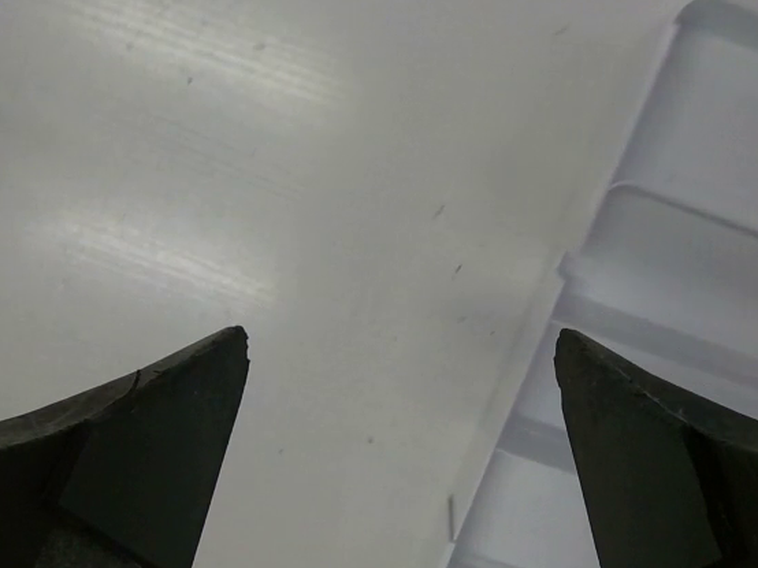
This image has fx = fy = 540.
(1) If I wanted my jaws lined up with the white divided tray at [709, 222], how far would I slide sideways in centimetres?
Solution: right by 16.7
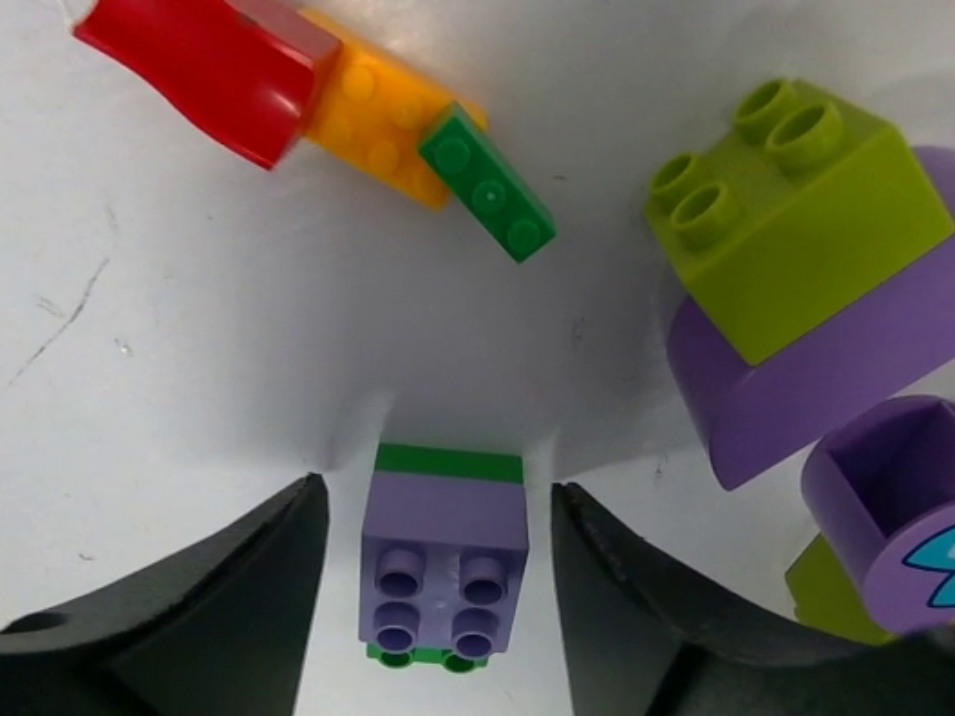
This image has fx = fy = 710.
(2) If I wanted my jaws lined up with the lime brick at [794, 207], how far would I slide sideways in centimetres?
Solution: right by 4.9
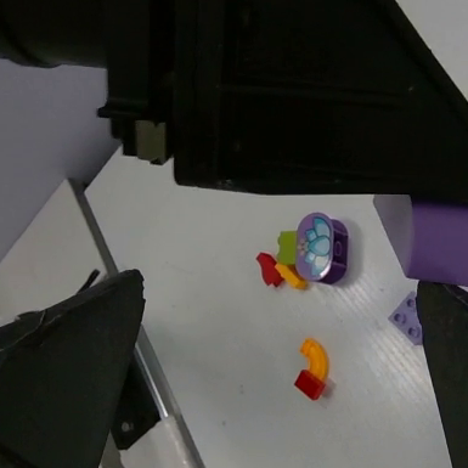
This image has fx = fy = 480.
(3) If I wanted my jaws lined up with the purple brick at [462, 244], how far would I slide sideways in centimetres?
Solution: right by 4.9
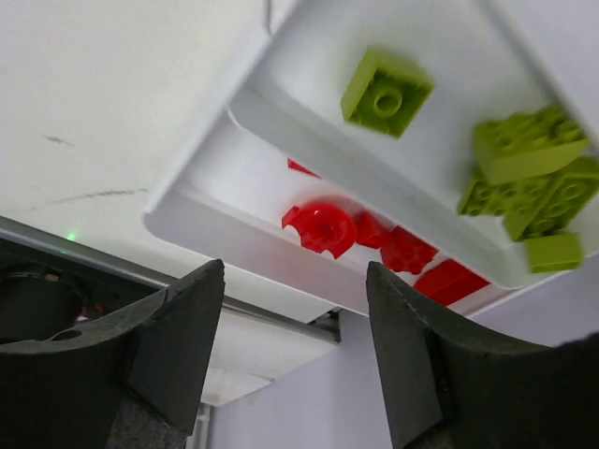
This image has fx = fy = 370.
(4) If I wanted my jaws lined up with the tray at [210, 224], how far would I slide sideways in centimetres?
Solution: left by 5.9
